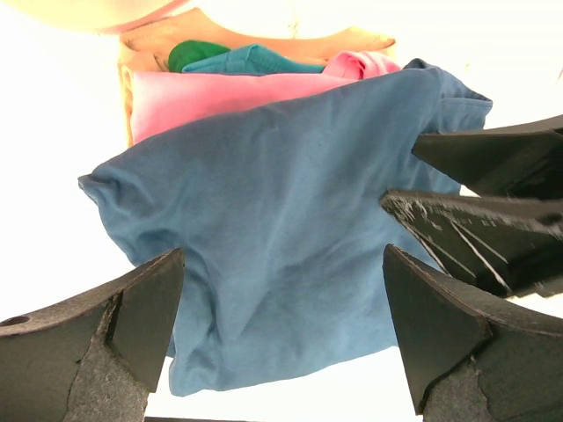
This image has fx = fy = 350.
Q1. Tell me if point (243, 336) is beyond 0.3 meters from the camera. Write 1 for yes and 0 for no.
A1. 0

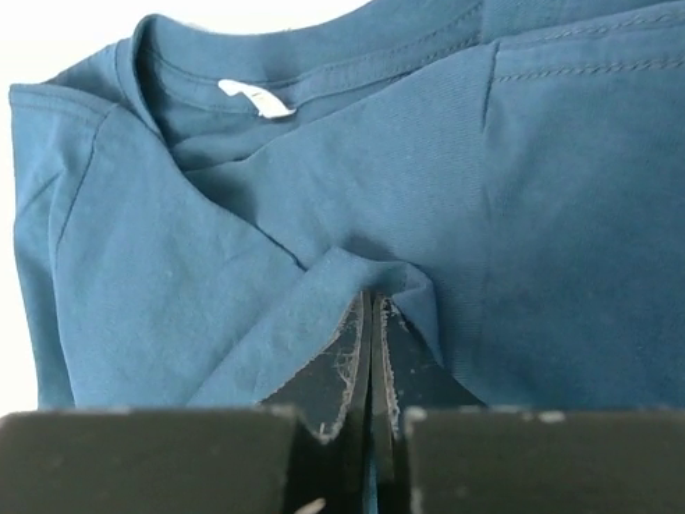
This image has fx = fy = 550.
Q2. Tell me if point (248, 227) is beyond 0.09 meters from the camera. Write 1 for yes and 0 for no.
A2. 1

